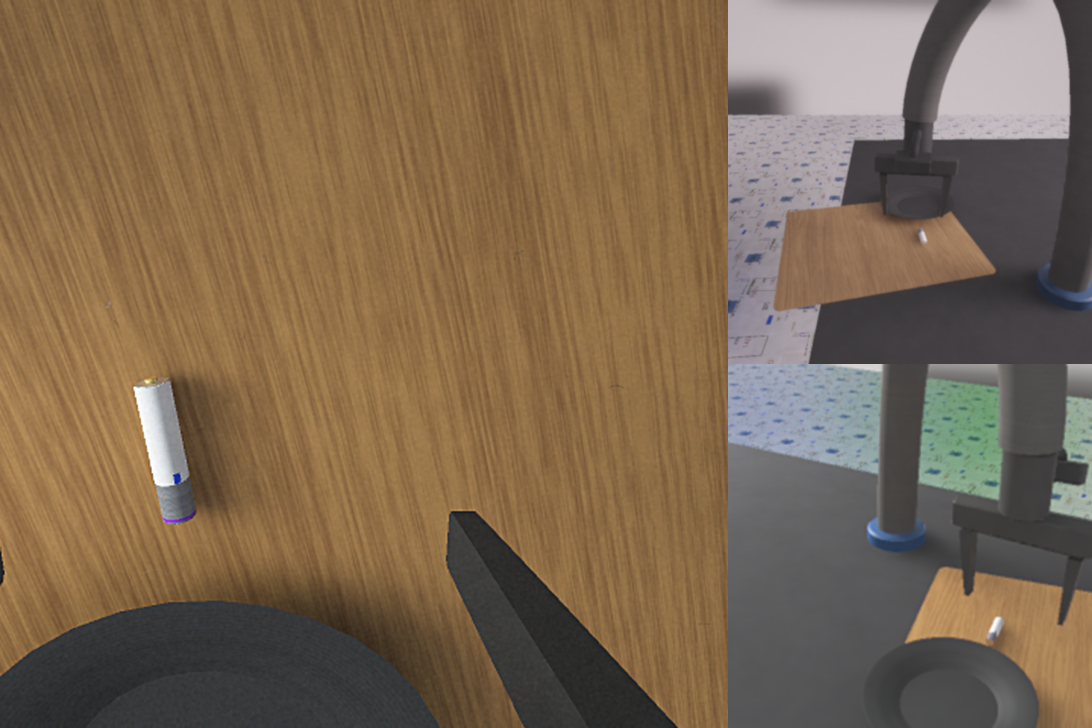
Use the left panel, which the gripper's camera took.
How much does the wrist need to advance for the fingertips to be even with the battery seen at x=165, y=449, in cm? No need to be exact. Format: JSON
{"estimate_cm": 4}
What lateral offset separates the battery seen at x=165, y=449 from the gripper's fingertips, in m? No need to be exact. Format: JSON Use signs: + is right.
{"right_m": -0.02}
